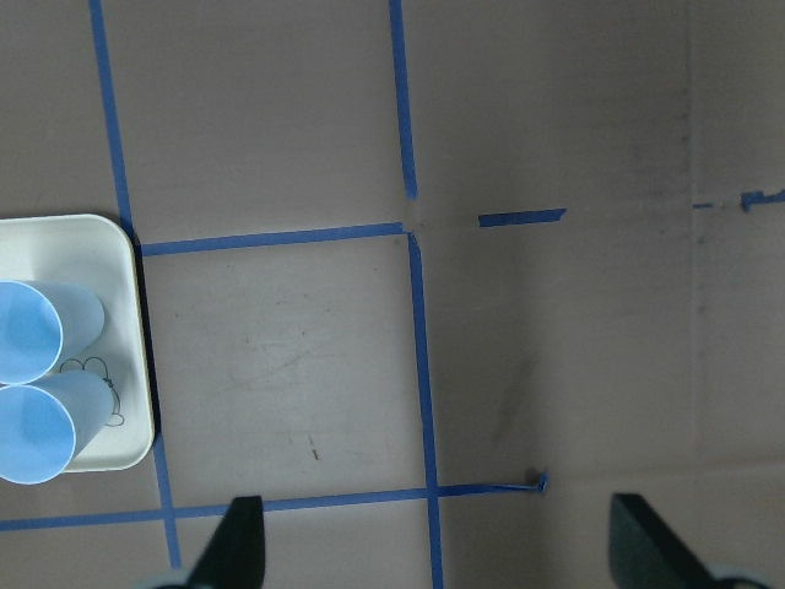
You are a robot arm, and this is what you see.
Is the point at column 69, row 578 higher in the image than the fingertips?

no

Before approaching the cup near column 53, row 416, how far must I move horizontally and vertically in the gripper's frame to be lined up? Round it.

29 centimeters left, 7 centimeters down

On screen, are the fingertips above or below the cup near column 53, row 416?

below

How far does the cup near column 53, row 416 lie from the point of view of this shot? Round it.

46 centimeters

